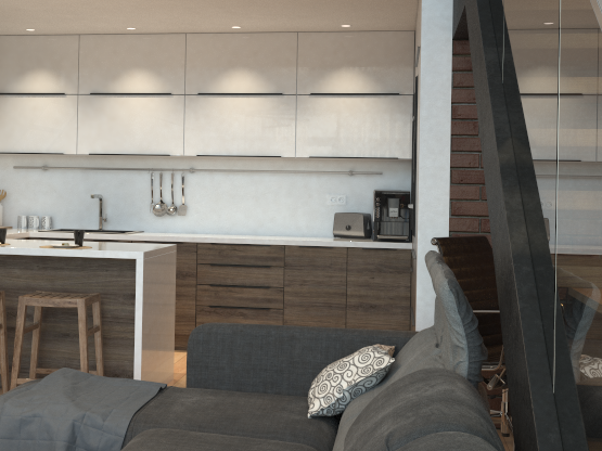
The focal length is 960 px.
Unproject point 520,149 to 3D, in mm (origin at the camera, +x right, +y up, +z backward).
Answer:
(559, 197, -2523)

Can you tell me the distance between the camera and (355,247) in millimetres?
6949

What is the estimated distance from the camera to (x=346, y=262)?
6957mm

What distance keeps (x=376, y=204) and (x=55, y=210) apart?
2.66m

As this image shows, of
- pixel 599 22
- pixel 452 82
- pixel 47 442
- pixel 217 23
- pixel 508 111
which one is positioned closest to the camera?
pixel 599 22

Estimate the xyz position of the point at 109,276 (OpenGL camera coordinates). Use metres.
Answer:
(-1.11, -0.30, -5.50)

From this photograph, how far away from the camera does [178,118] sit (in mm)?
7312

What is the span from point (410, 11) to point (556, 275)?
4.70 metres

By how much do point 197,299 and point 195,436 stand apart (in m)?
4.01

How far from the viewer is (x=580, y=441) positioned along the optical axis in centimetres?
166

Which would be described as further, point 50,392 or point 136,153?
point 136,153

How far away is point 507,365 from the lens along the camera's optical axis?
2354mm

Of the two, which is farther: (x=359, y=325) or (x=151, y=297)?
(x=359, y=325)

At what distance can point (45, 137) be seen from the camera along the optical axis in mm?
7423

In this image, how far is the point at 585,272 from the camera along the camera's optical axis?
1641mm

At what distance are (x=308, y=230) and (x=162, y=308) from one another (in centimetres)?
210

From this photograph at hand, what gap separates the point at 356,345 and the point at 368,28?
12.3 feet

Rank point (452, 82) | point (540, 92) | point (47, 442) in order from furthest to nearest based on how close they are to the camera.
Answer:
point (452, 82)
point (47, 442)
point (540, 92)

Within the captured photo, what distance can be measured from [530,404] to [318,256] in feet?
16.6

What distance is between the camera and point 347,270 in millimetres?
6958

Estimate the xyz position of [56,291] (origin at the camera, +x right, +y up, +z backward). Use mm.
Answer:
(-1422, -385, -5534)

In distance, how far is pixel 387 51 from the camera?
7142mm
